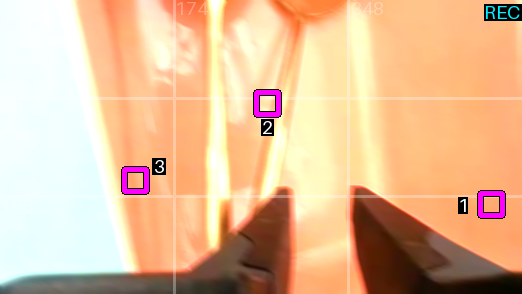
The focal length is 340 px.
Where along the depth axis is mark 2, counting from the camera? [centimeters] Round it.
About 17 cm.
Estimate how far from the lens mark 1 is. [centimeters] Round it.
About 13 cm.
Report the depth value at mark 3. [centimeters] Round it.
About 14 cm.
